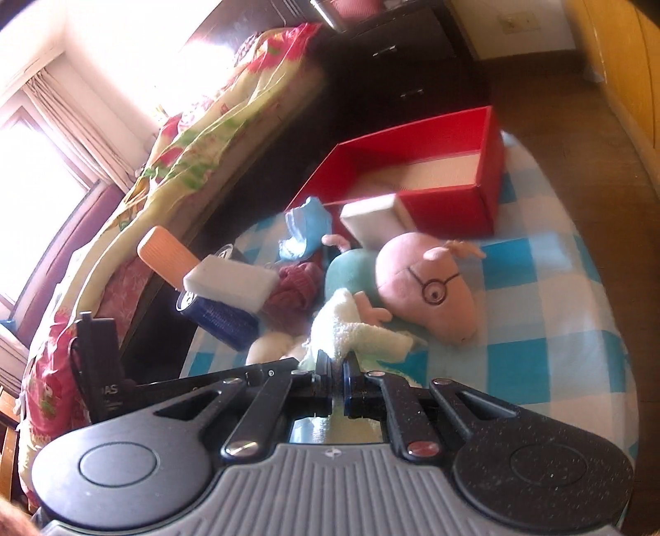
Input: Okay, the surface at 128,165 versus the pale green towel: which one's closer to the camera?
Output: The pale green towel
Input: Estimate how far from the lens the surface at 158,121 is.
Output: 202.0 cm
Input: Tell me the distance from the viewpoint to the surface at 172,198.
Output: 62.6 cm
